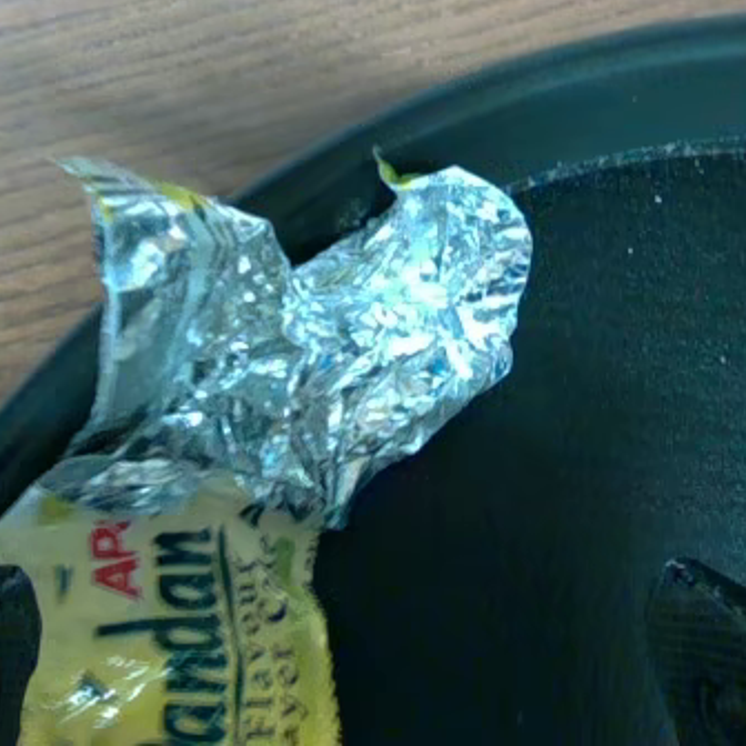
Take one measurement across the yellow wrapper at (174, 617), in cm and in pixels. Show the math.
True span ≈ 3.9 cm
Endpoints: (43, 617), (323, 617)
Apparent span = 323 − 43 = 280 px
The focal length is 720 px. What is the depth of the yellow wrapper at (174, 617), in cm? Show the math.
Distance from the camera = focal length × true span / apparent span = 720 × 3.9 / 280 = 10.0 cm
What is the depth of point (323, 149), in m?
0.133
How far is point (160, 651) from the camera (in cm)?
9.6
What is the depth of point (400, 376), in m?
0.119
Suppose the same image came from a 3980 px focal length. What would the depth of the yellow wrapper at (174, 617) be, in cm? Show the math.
Distance from the camera = focal length × true span / apparent span = 3980 × 3.9 / 280 = 55.4 cm
